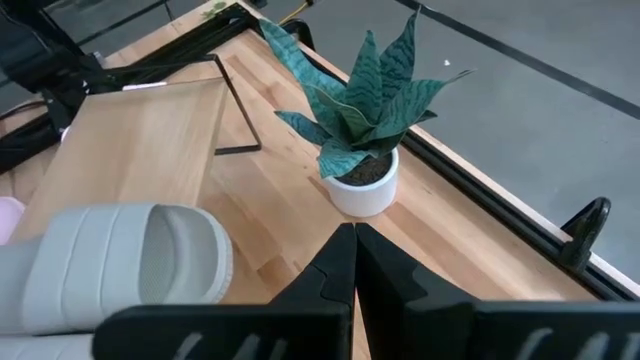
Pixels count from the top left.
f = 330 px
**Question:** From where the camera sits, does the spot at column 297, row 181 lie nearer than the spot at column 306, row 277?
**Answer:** No

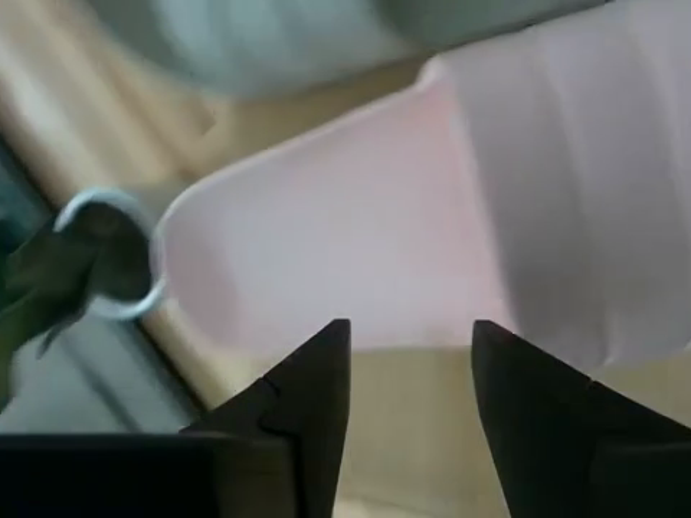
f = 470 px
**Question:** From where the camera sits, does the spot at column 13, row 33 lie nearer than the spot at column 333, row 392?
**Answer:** No

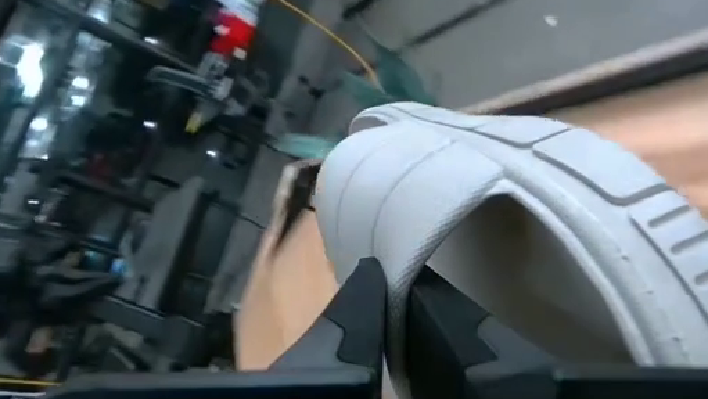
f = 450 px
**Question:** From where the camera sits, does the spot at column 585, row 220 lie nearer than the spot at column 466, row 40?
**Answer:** Yes

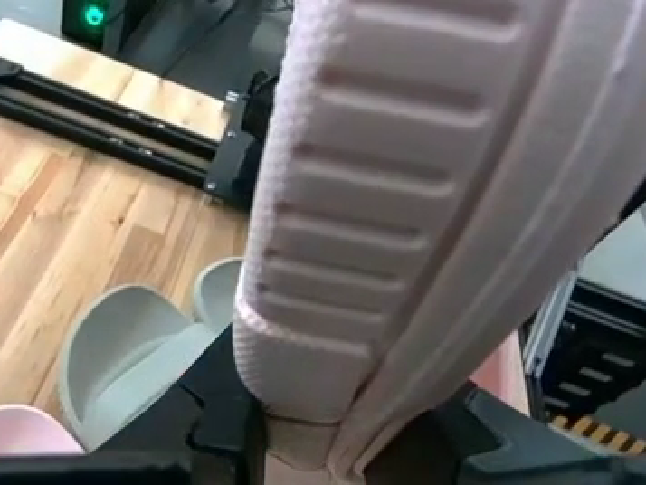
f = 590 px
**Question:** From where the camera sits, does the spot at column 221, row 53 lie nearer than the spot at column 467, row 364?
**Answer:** No

